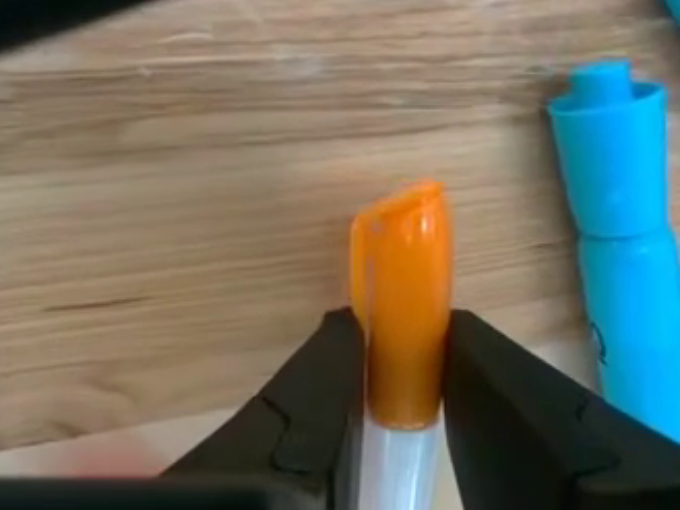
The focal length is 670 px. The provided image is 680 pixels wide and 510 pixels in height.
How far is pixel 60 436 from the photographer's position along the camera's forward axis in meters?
0.110

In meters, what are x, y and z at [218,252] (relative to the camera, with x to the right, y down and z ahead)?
(-0.020, 0.000, 0.109)

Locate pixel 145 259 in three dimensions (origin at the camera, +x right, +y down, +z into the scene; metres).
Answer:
(-0.031, 0.001, 0.106)

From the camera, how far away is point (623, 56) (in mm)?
121

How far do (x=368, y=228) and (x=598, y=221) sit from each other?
0.044m

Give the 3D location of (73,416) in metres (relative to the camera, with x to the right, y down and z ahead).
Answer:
(-0.043, 0.026, 0.109)

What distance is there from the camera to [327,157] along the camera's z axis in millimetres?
110

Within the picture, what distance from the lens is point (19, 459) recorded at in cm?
10.8

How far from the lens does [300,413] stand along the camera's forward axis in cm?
7.1

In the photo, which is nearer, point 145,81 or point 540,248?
point 145,81

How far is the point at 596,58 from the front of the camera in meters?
0.119

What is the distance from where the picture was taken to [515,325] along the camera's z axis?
0.425 feet

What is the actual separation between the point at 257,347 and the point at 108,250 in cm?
3.0

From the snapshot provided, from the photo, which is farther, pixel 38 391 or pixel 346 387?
pixel 38 391

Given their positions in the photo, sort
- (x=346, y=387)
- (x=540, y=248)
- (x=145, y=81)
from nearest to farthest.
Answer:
(x=346, y=387) < (x=145, y=81) < (x=540, y=248)

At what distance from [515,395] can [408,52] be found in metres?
0.060

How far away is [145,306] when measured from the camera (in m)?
0.108

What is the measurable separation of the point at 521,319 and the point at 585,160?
0.114 ft

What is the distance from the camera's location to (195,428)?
0.381 feet

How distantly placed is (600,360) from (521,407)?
6.3cm

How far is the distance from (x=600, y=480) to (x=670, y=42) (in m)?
0.096

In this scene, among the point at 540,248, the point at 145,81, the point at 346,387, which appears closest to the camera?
the point at 346,387

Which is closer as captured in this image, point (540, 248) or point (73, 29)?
point (73, 29)
